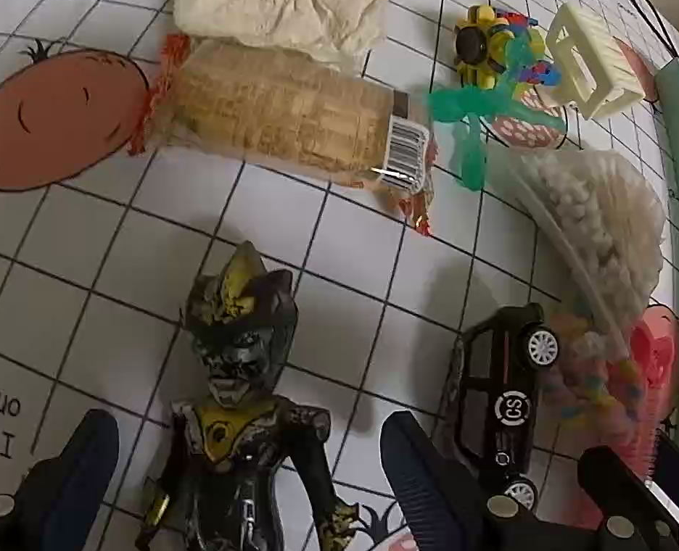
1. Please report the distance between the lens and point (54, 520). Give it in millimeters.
57 mm
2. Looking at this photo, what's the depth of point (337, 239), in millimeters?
147 mm
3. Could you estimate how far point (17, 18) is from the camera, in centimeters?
13.4 cm
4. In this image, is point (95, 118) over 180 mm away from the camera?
no
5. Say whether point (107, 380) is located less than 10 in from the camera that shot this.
yes
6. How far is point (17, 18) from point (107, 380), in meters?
0.165 m
